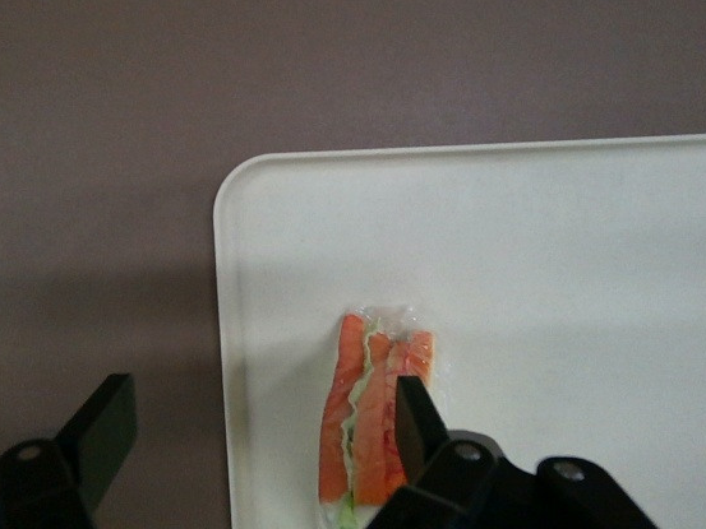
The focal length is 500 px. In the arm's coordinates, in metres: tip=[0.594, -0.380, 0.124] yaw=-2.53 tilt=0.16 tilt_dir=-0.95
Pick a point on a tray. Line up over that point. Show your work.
Tray: pixel (533, 237)
Where the gripper would land: (284, 319)
Offset right in the picture ≈ 0.144 m
Offset up in the picture ≈ 0.045 m
Picture right, in the arm's axes = (cos(yaw), sin(yaw)) = (cos(-2.53), sin(-2.53)) = (-0.819, -0.574)
Picture up, in the arm's axes = (-sin(yaw), cos(yaw)) = (0.574, -0.819)
Move = offset right × picture right + offset up × picture up = 0.144 × (-0.819, -0.574) + 0.045 × (0.574, -0.819) = (-0.092, -0.120) m
Goal = tip + move = (0.594, -0.380) + (-0.092, -0.120) = (0.502, -0.500) m
Distance to move = √((-0.092)² + (-0.120)²) = 0.151 m
Lined up to begin with (within 0.02 m)? 0.151 ≥ 0.02, so no
